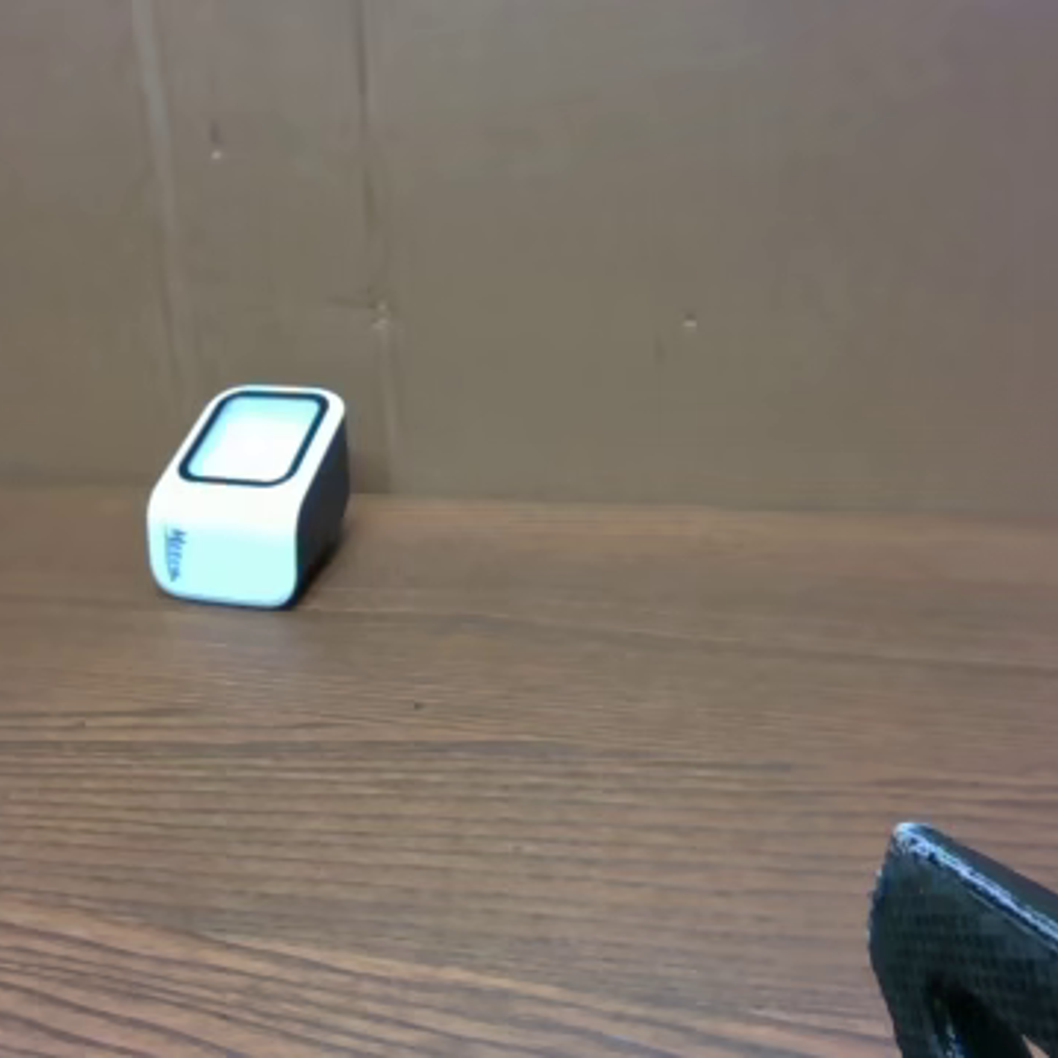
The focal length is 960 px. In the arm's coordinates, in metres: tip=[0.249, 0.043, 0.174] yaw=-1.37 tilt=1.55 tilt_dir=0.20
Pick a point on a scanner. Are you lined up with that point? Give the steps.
Scanner: pixel (251, 492)
Where the gripper would land if lowered vertically: below the image
Offset right in the image ≈ -0.094 m
Offset up in the image ≈ 0.401 m
Image right, in the arm's axes = (cos(yaw), sin(yaw)) = (cos(-1.37), sin(-1.37)) = (0.199, -0.980)
Image up, in the arm's axes = (-sin(yaw), cos(yaw)) = (0.980, 0.199)
Move = offset right · image right + offset up · image up = -0.094 · (0.199, -0.980) + 0.401 · (0.980, 0.199) = (0.374, 0.172) m
Target = tip + move = (0.249, 0.043) + (0.374, 0.172) = (0.623, 0.215) m
Length of the move = √(0.374² + 0.172²) = 0.412 m
Lined up (within 0.02 m)? 0.412 ≥ 0.02, so no
